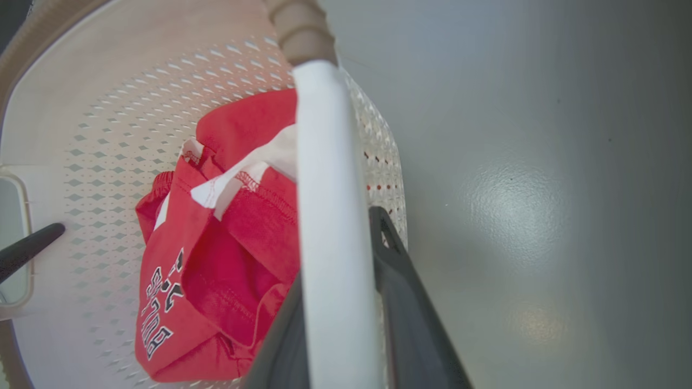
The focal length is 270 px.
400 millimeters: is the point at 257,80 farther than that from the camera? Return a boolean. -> False
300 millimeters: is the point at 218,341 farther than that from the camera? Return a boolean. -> False
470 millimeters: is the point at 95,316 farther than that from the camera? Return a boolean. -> False
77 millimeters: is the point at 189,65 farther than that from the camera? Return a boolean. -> True
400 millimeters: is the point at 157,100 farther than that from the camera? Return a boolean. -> False
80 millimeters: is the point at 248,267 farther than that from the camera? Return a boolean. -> True
